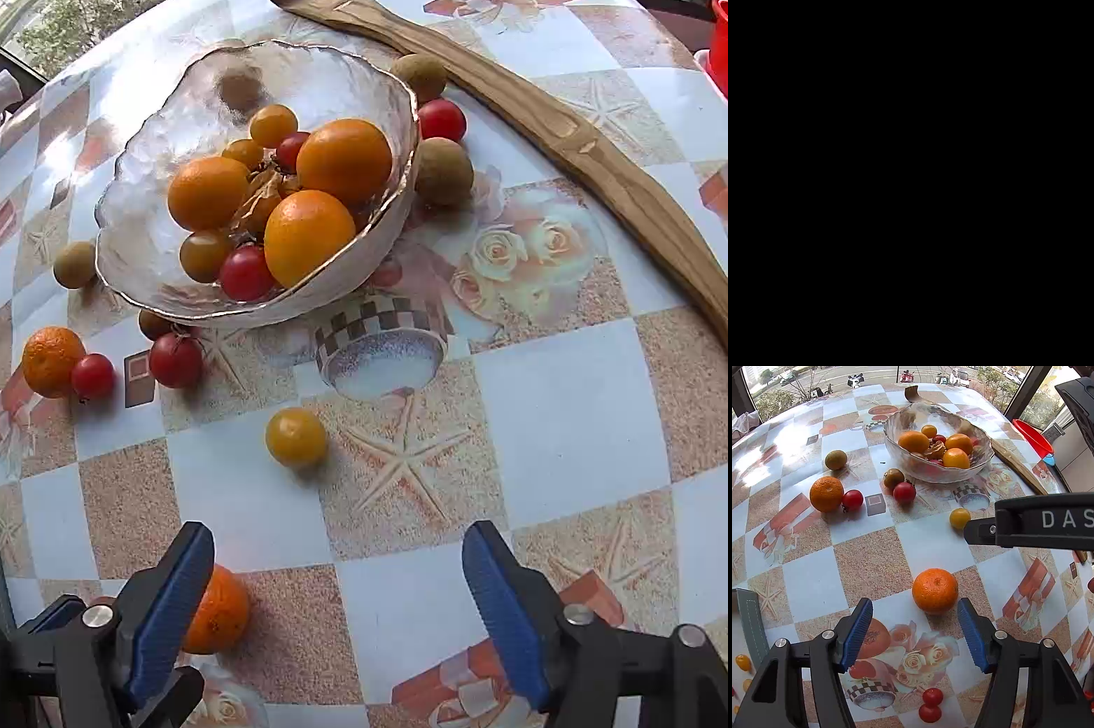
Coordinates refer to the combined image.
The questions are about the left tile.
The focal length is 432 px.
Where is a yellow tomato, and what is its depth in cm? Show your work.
Position in the image: (297, 438)
Edge pixels: (281, 409), (311, 469)
Size in pixels = √((311 − 281)² + (469 − 409)²) = 67 px
Physical size ≈ 2.4 cm
Depth = focal length × physical size ÷ size in pixels = 432 × 2.4 ÷ 67 = 15.5 cm
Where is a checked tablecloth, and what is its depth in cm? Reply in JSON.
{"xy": [544, 431], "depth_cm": 13.7}
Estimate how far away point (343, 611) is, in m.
0.15
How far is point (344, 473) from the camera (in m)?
0.16
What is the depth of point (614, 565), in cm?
12.6
